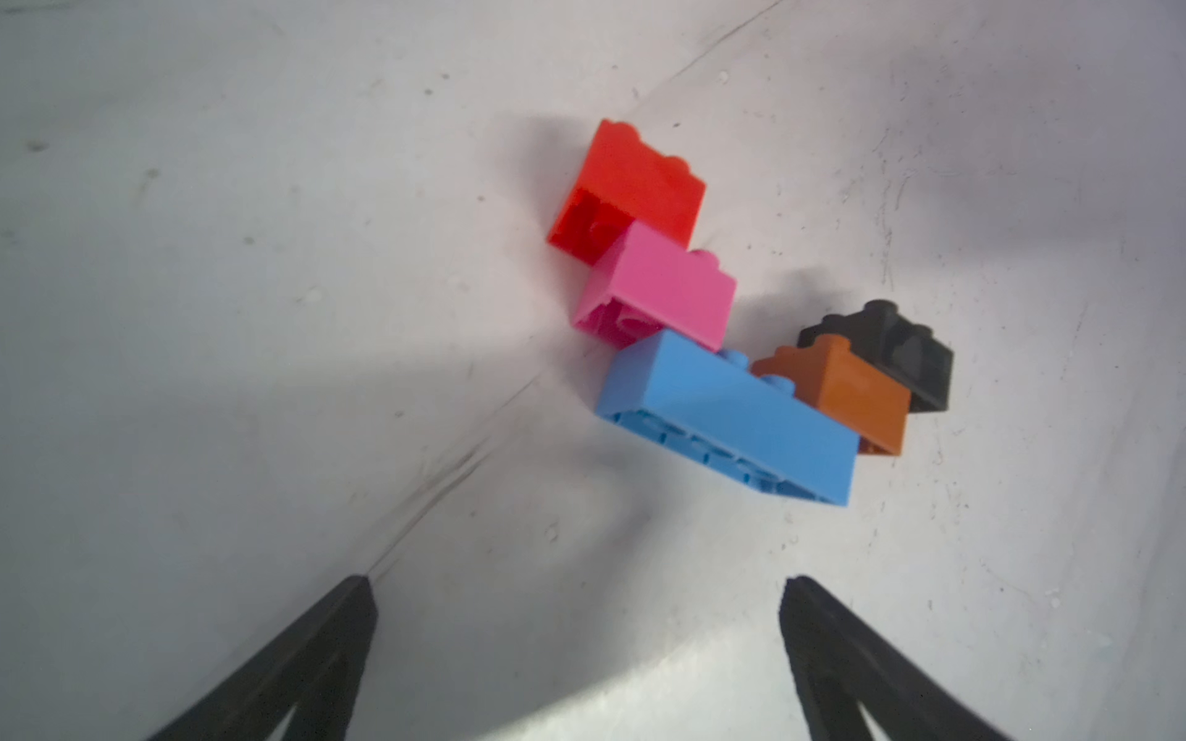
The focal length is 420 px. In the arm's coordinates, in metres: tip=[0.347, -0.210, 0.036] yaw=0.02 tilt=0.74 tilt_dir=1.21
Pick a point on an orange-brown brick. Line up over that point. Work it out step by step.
Orange-brown brick: at (842, 384)
Where the gripper would land: (561, 578)
Error right in the picture ≈ 0.070 m
Error up in the picture ≈ 0.048 m
Picture right, in the arm's axes = (cos(yaw), sin(yaw)) = (cos(0.02), sin(0.02)) = (1.000, 0.020)
Picture up, in the arm's axes = (-sin(yaw), cos(yaw)) = (-0.020, 1.000)
Move = error right · picture right + error up · picture up = 0.070 · (1.000, 0.020) + 0.048 · (-0.020, 1.000) = (0.069, 0.049) m
New position = tip + move = (0.347, -0.210) + (0.069, 0.049) = (0.416, -0.161) m
Length of the move = √(0.069² + 0.049²) = 0.085 m
Lined up already (within 0.02 m)? 0.085 ≥ 0.02, so no
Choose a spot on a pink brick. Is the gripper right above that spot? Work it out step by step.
Pink brick: at (656, 286)
Where the gripper would land: (561, 578)
Error right in the picture ≈ 0.013 m
Error up in the picture ≈ 0.067 m
Picture right, in the arm's axes = (cos(yaw), sin(yaw)) = (cos(0.02), sin(0.02)) = (1.000, 0.020)
Picture up, in the arm's axes = (-sin(yaw), cos(yaw)) = (-0.020, 1.000)
Move = error right · picture right + error up · picture up = 0.013 · (1.000, 0.020) + 0.067 · (-0.020, 1.000) = (0.012, 0.067) m
New position = tip + move = (0.347, -0.210) + (0.012, 0.067) = (0.359, -0.143) m
Length of the move = √(0.012² + 0.067²) = 0.068 m
Lined up (within 0.02 m)? 0.068 ≥ 0.02, so no
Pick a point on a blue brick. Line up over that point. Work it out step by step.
Blue brick: at (685, 397)
Where the gripper would land: (561, 578)
Error right in the picture ≈ 0.021 m
Error up in the picture ≈ 0.043 m
Picture right, in the arm's axes = (cos(yaw), sin(yaw)) = (cos(0.02), sin(0.02)) = (1.000, 0.020)
Picture up, in the arm's axes = (-sin(yaw), cos(yaw)) = (-0.020, 1.000)
Move = error right · picture right + error up · picture up = 0.021 · (1.000, 0.020) + 0.043 · (-0.020, 1.000) = (0.020, 0.043) m
New position = tip + move = (0.347, -0.210) + (0.020, 0.043) = (0.367, -0.167) m
Length of the move = √(0.020² + 0.043²) = 0.047 m
Lined up already (within 0.02 m)? 0.047 ≥ 0.02, so no
